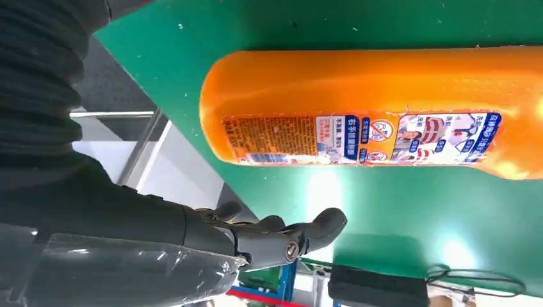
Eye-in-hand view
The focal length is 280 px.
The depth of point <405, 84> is 0.17 m.
